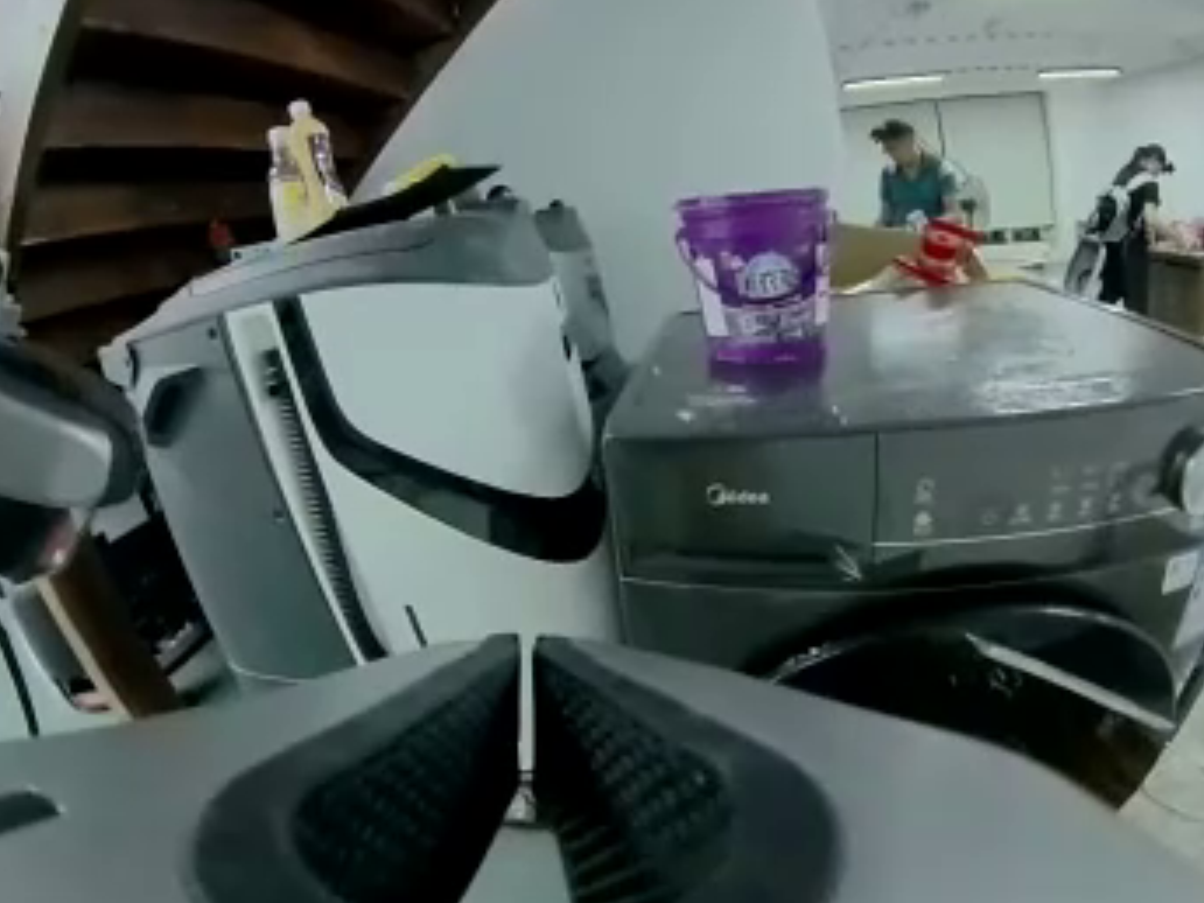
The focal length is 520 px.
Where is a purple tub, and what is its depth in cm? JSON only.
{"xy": [757, 274], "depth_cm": 51.4}
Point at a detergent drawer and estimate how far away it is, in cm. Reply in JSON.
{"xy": [733, 505], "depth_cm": 40.5}
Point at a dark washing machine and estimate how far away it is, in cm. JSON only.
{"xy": [981, 558], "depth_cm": 32.8}
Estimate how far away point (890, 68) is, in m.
4.39
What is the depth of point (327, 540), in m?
0.68
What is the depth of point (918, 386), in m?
0.39
